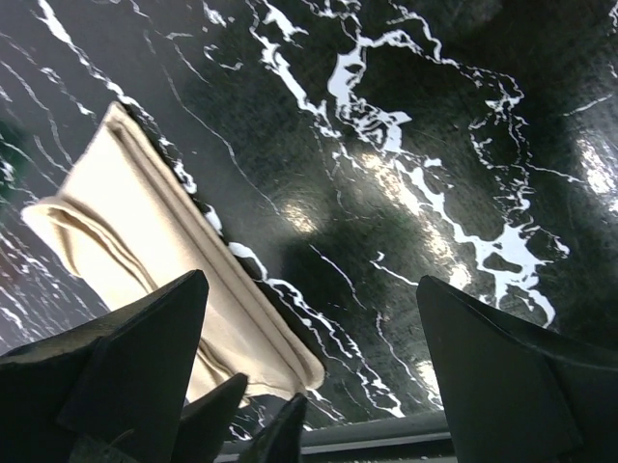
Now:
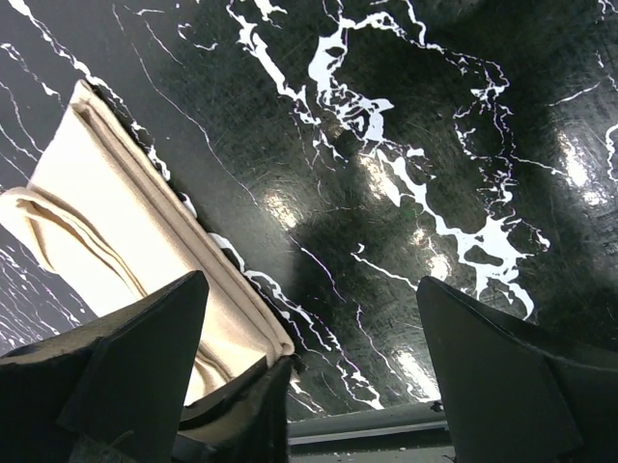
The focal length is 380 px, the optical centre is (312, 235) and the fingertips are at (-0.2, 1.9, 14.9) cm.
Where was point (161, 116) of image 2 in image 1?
[188, 131]
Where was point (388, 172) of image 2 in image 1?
[406, 182]
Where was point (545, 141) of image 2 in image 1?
[560, 149]
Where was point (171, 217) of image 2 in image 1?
[190, 226]
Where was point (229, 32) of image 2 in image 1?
[253, 52]
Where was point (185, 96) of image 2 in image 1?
[211, 113]
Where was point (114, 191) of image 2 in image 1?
[140, 203]
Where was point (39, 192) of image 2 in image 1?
[69, 201]
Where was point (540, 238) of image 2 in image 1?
[558, 245]
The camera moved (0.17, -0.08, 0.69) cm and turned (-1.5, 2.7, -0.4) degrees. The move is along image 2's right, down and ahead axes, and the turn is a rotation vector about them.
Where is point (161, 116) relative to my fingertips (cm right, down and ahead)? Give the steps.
Same point in image 1: (188, 131)
Lens distortion: small
Corrected for the turn = (188, 131) rotated by (1.5, -2.7, 0.4) degrees = (168, 117)
Parallax in x = 168 − 161 = 7 px, too small to triangulate
Depth ≈ 21.9 cm
Right of the camera ≈ -8.8 cm
Down from the camera ≈ -7.0 cm
From the fingertips = (right, down, depth) − fingertips = (-8.8, -7.0, 21.9) − (-0.2, 1.9, 14.9) = (-8.6, -8.9, 7.0) cm
Would closing now pinch that exact spot? no
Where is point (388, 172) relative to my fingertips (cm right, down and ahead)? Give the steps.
Same point in image 1: (406, 182)
Lens distortion: small
Corrected for the turn = (406, 182) rotated by (1.5, -2.7, 0.4) degrees = (388, 173)
Parallax in y = 173 − 172 = 1 px, too small to triangulate
Depth ≈ 18.2 cm
Right of the camera = (x − centre x) × depth ÷ focal length = (388 − 312) × 18.2 ÷ 380 = 3.6 cm
Down from the camera = (y − centre y) × depth ÷ focal length = (172 − 235) × 18.2 ÷ 380 = -3.0 cm
From the fingertips = (right, down, depth) − fingertips = (3.6, -3.0, 18.2) − (-0.2, 1.9, 14.9) = (3.8, -4.9, 3.3) cm
Would closing now pinch that exact spot? no
